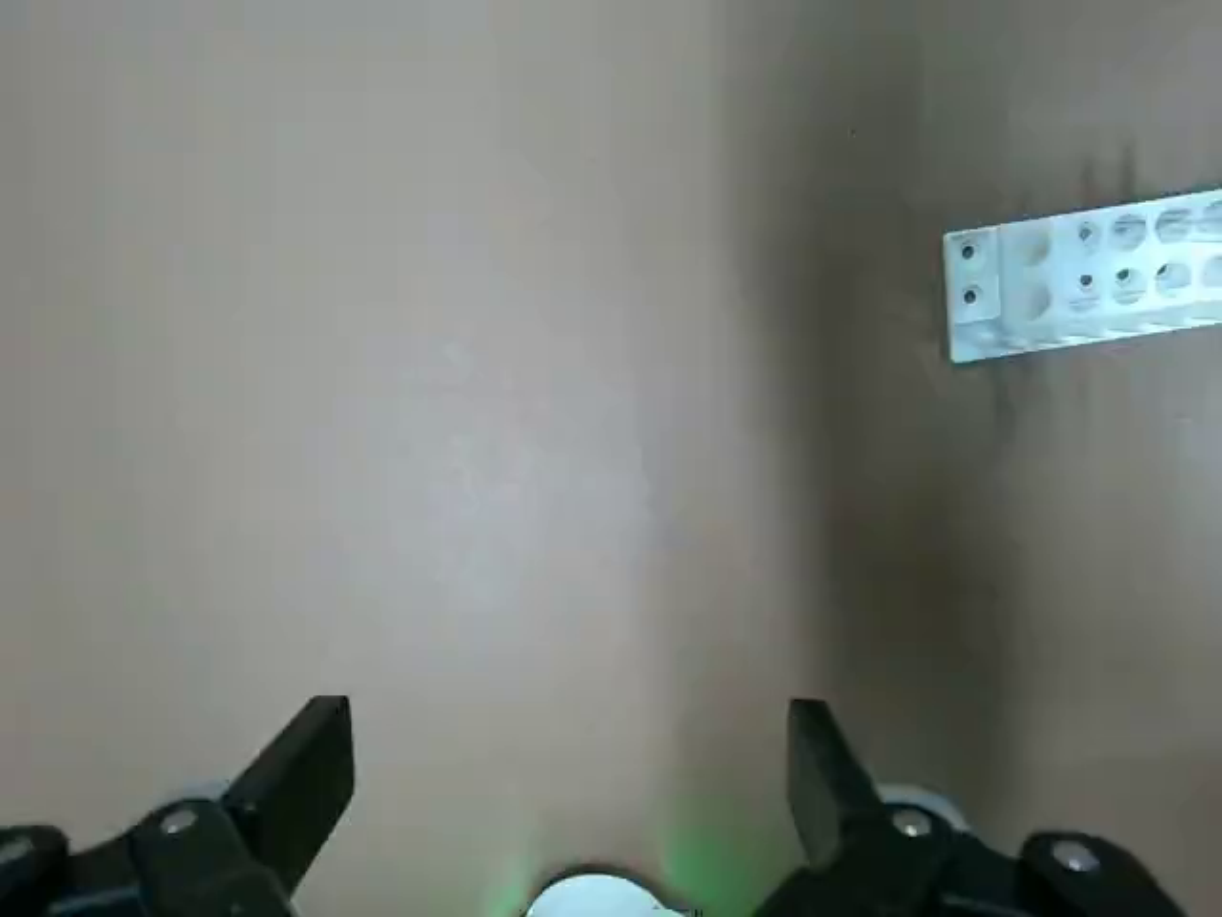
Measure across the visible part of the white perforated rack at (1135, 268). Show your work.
Physical span: about 9.7 cm
Opposite edges: (1076, 213), (1096, 341)
Span in the image = sqrt((1096 - 1076)^2 + (341 - 213)^2) = 130 px
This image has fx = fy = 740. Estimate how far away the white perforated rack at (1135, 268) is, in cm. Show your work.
Depth = focal length * physical span / span in the image = 740 * 9.7 / 130 = 55.2 cm
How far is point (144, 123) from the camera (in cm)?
56.4
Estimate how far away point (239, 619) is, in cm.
65.8
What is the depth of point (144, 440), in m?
0.625
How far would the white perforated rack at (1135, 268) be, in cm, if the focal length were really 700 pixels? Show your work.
Depth = focal length * physical span / span in the image = 700 * 9.7 / 130 = 52.2 cm
